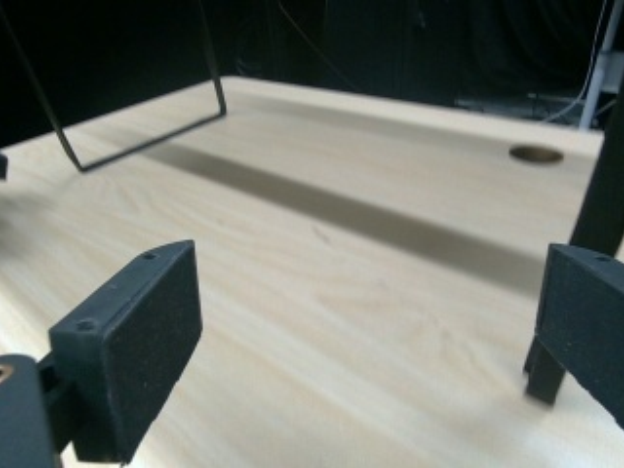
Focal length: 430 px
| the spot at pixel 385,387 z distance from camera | 118 mm. |
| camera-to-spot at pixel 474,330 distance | 131 mm. |
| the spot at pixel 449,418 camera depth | 108 mm. |
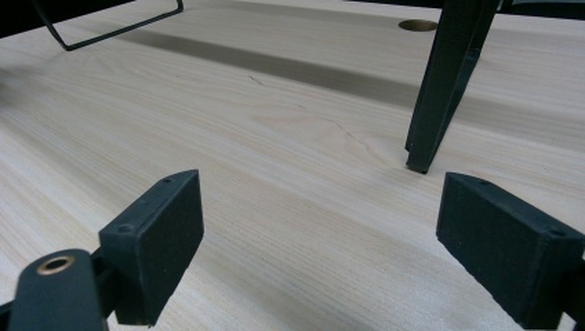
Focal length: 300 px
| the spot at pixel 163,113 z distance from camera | 148 mm. |
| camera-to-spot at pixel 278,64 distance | 185 mm. |
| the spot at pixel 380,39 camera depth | 207 mm. |
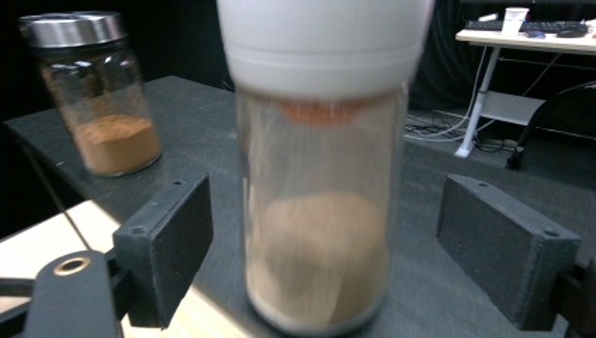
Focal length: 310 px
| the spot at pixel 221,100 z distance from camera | 438 mm. |
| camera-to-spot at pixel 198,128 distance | 361 mm. |
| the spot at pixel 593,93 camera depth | 785 mm. |
